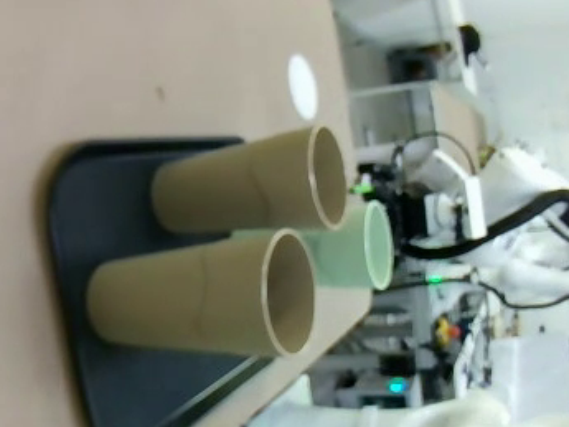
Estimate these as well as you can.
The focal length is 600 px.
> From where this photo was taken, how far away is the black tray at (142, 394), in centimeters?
50.1
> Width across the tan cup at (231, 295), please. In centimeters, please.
7.0
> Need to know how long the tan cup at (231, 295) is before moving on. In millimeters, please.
169
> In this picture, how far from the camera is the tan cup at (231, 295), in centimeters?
37.2
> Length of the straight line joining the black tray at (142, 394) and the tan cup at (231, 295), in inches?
6.9
